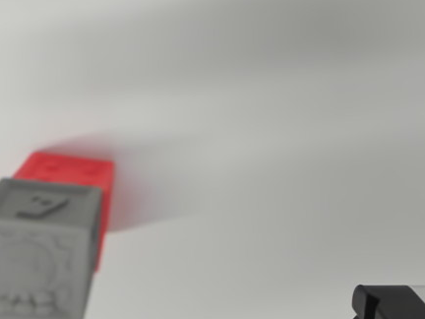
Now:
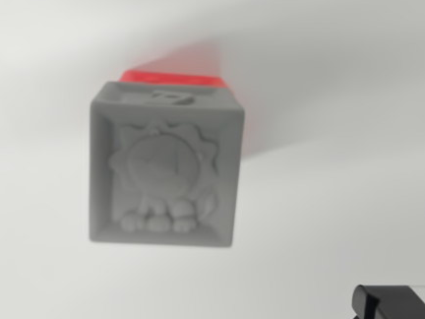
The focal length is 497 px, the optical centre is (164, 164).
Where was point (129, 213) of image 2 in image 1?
[0, 298]
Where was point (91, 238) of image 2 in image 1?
out of view
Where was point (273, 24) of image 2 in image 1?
[158, 119]
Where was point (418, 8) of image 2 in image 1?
[276, 114]
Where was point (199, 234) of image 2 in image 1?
[55, 317]
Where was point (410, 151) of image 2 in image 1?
[271, 226]
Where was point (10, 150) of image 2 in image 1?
out of view
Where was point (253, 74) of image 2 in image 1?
[141, 158]
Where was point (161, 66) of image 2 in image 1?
[64, 148]
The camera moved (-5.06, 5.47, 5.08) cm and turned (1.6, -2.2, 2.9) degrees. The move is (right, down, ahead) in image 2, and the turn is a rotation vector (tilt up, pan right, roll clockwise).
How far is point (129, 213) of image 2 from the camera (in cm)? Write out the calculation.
Match in image 1: (0, 298)
Lens distortion: small
With the camera's turn undone = (0, 298) rotated by (-1.6, 2.2, -2.9) degrees = (27, 319)
Disparity in y = 319 - 213 = 106 px
Pixels from centre = 319 - 164 = 155 px
Depth = (focal length * move down - pixels from centre * move ahead) / disparity = (497 * 5.47 - 155 * 5.08) / 106 = (2718.59 - 787.4) / 106 = 1931.19 / 106 = 18.2 cm
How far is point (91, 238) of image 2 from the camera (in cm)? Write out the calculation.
Match in image 1: out of view, so can't triangulate
Depth ≈ 18.0 cm
